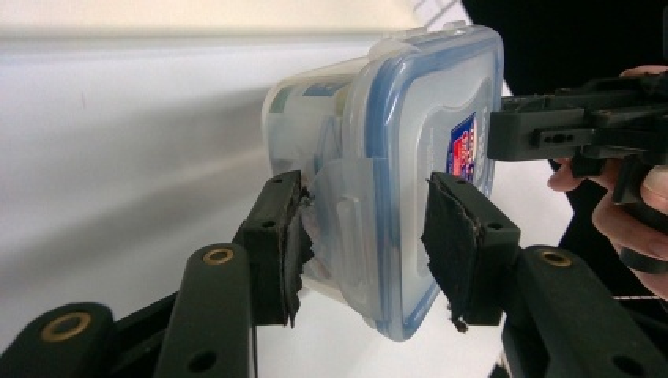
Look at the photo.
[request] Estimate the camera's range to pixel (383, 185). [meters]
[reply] 0.088 meters
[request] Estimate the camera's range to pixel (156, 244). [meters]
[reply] 0.136 meters
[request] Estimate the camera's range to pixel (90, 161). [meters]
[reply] 0.132 meters
